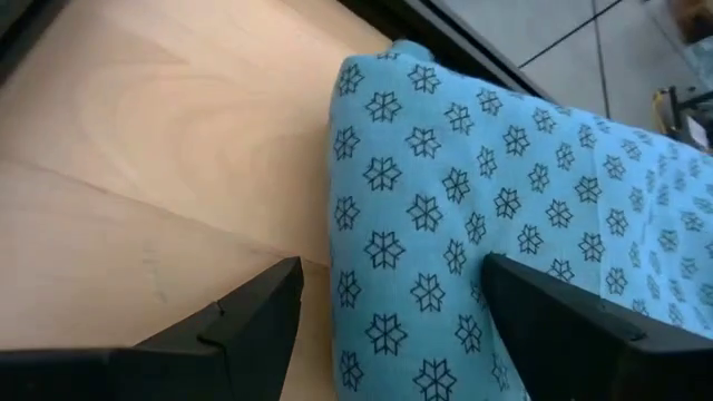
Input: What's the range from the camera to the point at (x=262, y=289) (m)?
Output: 0.081 m
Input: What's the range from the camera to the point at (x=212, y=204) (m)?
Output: 0.102 m
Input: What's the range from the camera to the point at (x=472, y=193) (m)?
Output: 0.102 m
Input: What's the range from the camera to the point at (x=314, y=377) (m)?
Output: 0.106 m
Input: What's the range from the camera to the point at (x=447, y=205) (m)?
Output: 0.096 m
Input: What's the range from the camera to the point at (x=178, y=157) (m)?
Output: 0.100 m
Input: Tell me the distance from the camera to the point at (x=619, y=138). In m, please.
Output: 0.129 m
